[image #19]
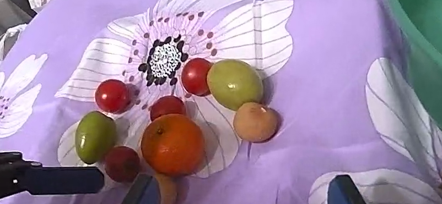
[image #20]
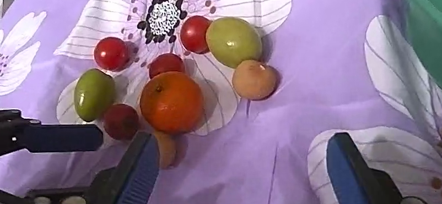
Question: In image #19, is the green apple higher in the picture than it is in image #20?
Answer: No.

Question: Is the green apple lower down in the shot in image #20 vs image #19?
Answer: No.

